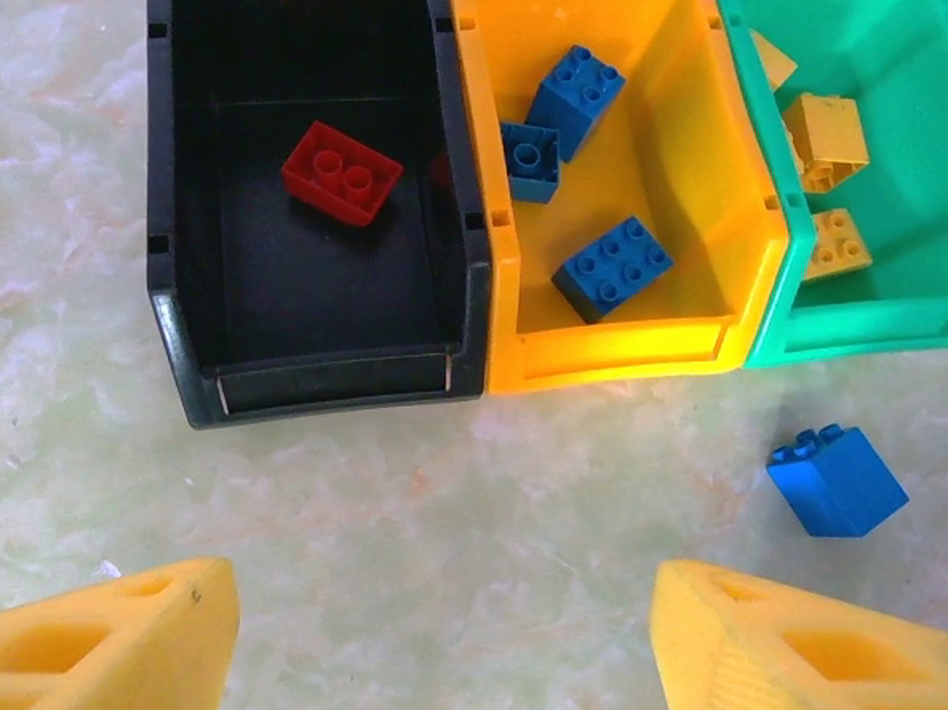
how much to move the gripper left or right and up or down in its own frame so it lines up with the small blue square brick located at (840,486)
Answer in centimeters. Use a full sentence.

The gripper should go 17.3 cm to the right and 11.1 cm down.

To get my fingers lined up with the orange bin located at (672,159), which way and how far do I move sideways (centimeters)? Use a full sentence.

The left/right gap between the gripper fingers and the orange bin measures 10.9 cm to the right.

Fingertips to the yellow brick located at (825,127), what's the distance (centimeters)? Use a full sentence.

The gap between the jaw tips and the yellow brick located at (825,127) is about 33.7 cm.

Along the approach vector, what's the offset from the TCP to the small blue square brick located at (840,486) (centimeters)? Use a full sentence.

The fingertips would come level with the small blue square brick located at (840,486) after a forward move of 14.5 cm.

